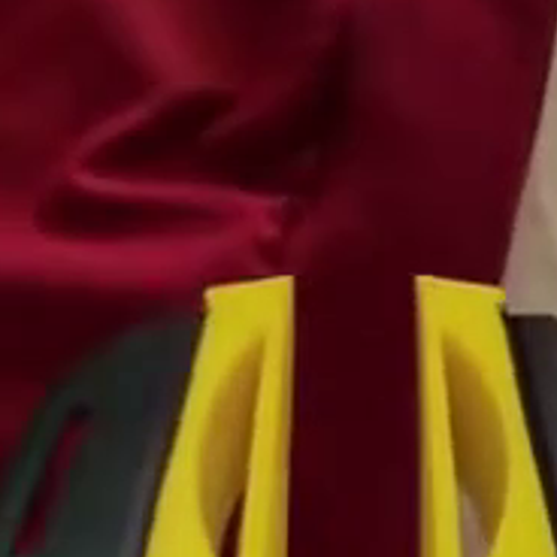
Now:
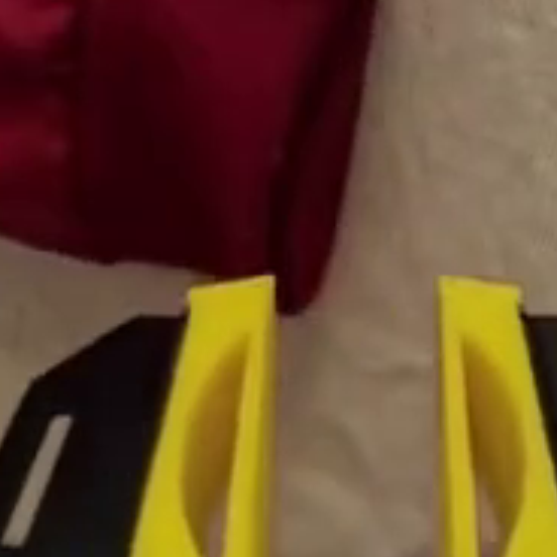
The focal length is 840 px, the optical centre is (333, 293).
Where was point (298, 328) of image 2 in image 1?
out of view
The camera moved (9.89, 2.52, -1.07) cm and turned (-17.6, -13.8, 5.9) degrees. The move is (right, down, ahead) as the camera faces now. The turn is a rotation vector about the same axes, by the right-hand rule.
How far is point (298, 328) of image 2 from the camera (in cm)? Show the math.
In image 1: out of view, so can't triangulate
Depth by eye ≈ 22.1 cm
